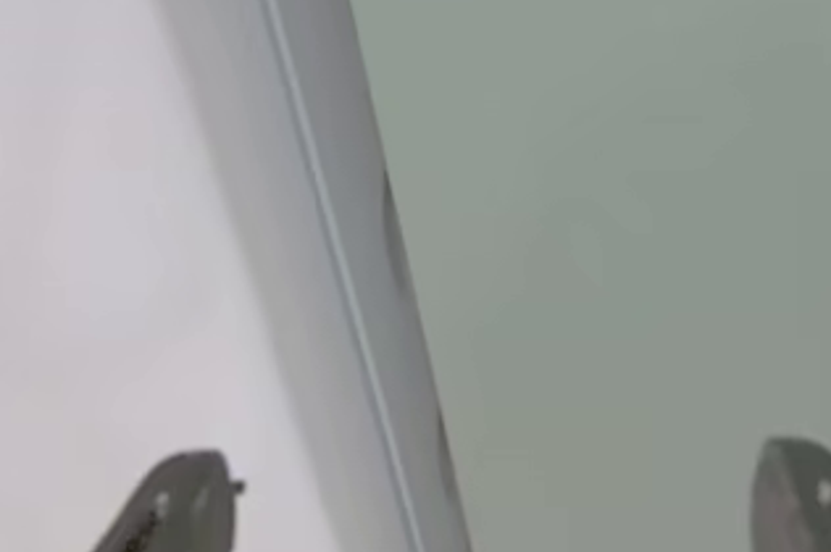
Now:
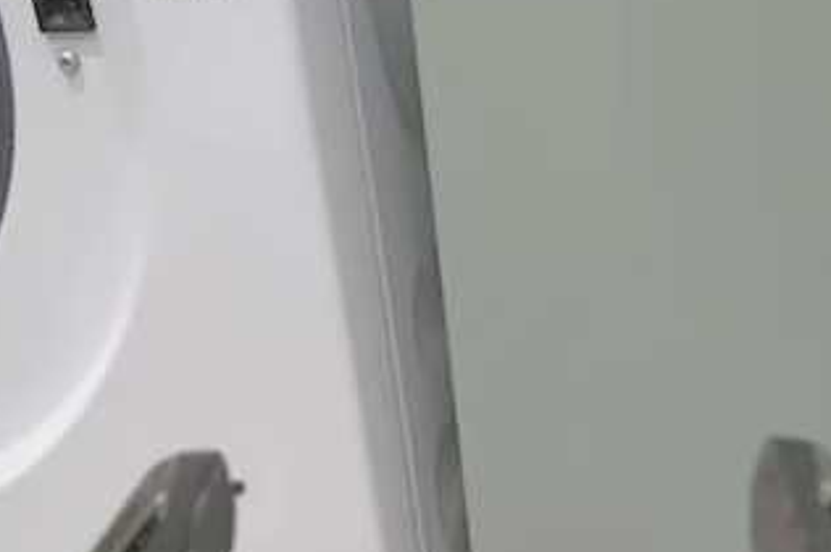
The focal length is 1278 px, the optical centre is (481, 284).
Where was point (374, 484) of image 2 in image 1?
[325, 498]
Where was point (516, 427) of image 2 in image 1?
[535, 414]
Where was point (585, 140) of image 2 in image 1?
out of view
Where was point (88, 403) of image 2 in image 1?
out of view
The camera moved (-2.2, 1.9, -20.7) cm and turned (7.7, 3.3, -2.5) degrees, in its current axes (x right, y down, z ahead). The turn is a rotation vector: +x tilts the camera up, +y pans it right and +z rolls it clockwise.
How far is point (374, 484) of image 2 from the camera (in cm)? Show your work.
Same point in image 1: (325, 498)
Lens distortion: small
With the camera's turn undone = (325, 498) rotated by (-7.7, -3.3, 2.5) degrees = (230, 674)
Shift in y = 674 - 484 = 190 px
Pixels from centre = 674 - 284 = 390 px
Depth = (focal length * move down - pixels from centre * move ahead) / shift = (1278 * 1.9 - 390 * (-20.7)) / 190 = (2428.2 - (-8073)) / 190 = 10501.2 / 190 = 55.3 cm
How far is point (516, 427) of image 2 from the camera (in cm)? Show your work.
Same point in image 1: (535, 414)
Lens distortion: small
With the camera's turn undone = (535, 414) rotated by (-7.7, -3.3, 2.5) degrees = (452, 592)
Shift in y = 592 - 427 = 165 px
Pixels from centre = 592 - 284 = 308 px
Depth = (focal length * move down - pixels from centre * move ahead) / shift = (1278 * 1.9 - 308 * (-20.7)) / 165 = (2428.2 - (-6375.6)) / 165 = 8803.8 / 165 = 53.4 cm
